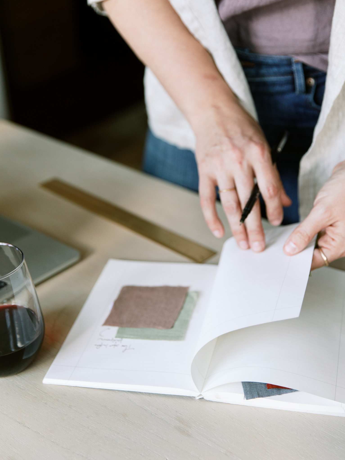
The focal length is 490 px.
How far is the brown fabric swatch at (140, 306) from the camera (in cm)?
65.7
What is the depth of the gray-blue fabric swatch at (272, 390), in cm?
52.9
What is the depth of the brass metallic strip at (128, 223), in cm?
86.6
